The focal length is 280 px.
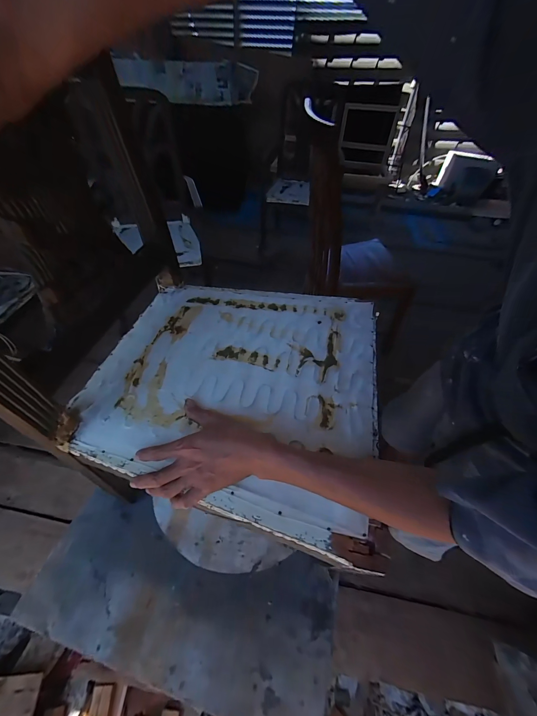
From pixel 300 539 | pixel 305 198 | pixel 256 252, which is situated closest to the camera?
pixel 300 539

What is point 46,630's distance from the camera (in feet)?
1.862

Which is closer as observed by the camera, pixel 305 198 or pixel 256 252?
pixel 305 198

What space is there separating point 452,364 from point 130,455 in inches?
24.14

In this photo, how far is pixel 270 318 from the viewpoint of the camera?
0.551 meters

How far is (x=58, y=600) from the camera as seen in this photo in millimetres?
592

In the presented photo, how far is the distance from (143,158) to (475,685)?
7.994 feet

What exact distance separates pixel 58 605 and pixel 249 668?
0.413 metres

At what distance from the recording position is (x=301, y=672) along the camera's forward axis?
0.555 metres

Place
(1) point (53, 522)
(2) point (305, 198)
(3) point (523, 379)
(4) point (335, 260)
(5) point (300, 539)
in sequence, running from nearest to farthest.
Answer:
(3) point (523, 379) → (5) point (300, 539) → (1) point (53, 522) → (4) point (335, 260) → (2) point (305, 198)

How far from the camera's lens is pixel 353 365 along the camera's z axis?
0.497m

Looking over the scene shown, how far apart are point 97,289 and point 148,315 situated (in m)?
0.153

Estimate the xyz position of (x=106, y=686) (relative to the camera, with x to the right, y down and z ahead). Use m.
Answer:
(-0.492, 0.998, 0.855)

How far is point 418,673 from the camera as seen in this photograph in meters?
0.825

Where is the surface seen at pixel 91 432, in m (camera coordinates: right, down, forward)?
(-0.259, 0.109, 0.412)

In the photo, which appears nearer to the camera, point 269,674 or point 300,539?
point 300,539

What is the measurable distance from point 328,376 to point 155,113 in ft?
5.662

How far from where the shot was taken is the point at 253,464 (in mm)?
350

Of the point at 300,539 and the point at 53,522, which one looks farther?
the point at 53,522

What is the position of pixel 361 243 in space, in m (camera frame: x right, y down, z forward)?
(0.517, -0.633, 1.559)

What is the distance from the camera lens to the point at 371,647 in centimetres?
83.6

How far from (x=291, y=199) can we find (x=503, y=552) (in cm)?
227.7

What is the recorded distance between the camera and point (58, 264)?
360mm
